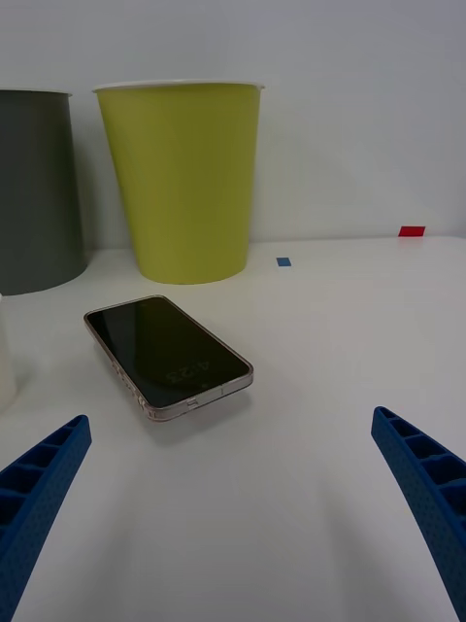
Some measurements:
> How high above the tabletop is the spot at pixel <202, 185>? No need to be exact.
approximately 0.13 m
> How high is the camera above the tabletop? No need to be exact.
approximately 0.19 m
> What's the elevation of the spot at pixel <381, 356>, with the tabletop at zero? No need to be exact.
approximately 0.00 m
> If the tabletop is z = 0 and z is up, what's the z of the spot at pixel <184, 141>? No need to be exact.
approximately 0.17 m
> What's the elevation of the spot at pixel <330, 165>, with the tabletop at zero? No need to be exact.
approximately 0.12 m
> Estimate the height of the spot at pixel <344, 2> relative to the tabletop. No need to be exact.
approximately 0.33 m
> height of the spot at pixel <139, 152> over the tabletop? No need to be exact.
approximately 0.16 m
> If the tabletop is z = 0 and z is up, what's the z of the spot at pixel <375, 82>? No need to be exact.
approximately 0.24 m
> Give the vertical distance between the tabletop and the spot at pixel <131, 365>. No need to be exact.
approximately 0.04 m
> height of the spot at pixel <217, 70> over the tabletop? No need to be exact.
approximately 0.26 m
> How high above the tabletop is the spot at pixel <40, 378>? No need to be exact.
approximately 0.00 m
